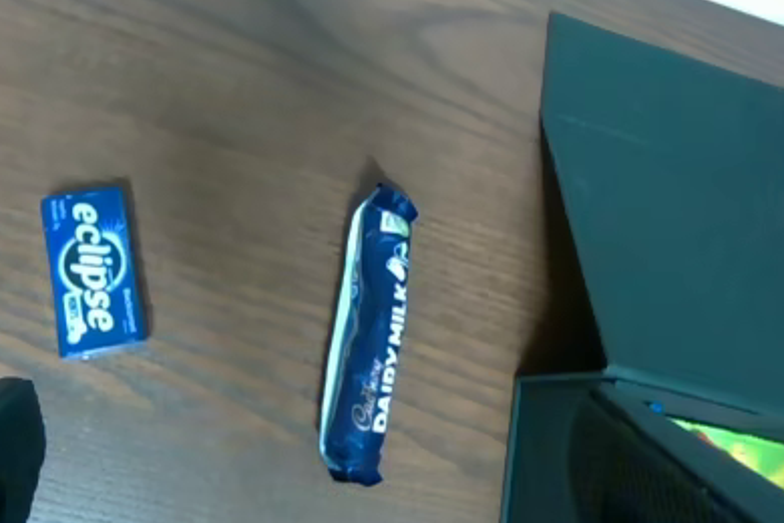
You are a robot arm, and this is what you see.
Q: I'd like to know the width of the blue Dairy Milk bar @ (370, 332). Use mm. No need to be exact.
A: 36 mm
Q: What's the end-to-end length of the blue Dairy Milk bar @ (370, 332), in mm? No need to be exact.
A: 148 mm
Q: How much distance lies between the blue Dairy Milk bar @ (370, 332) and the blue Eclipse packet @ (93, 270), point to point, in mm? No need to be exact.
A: 138 mm
